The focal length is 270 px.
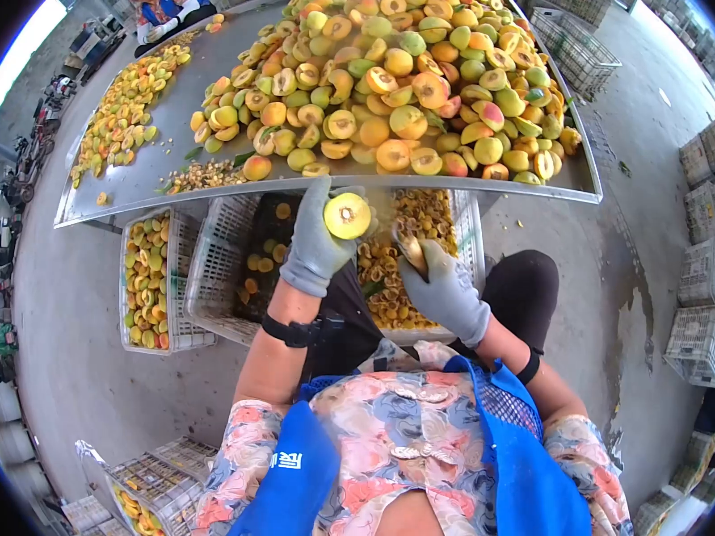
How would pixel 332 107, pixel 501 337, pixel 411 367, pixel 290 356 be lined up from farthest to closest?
pixel 332 107 > pixel 411 367 > pixel 290 356 > pixel 501 337

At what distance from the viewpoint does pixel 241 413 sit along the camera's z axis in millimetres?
290

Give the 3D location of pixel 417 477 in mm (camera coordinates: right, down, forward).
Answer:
(47, 174, 174)

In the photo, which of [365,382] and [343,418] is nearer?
[343,418]

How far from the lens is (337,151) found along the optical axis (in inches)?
20.57

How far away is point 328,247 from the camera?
0.344 m

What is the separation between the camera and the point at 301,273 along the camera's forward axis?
332 millimetres

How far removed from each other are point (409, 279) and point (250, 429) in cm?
26.9

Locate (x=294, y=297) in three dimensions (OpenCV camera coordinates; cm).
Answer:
(-8.0, 3.8, 34.0)

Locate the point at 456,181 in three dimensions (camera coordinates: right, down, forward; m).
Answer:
(0.183, -0.162, 0.470)

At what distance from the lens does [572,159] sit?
47.4 cm

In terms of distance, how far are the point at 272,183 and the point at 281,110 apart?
176 millimetres

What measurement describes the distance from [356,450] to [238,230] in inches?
34.98

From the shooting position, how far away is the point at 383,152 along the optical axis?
479 mm

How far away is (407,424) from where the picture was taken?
0.779 feet

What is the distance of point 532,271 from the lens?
0.405 meters

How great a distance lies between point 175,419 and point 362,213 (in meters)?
1.381

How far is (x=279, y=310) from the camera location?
0.341m

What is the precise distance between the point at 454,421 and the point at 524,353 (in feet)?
0.459

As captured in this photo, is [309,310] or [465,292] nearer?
[465,292]

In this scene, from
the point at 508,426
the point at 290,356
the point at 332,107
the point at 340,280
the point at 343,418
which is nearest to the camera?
the point at 508,426

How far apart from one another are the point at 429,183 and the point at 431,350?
0.301m
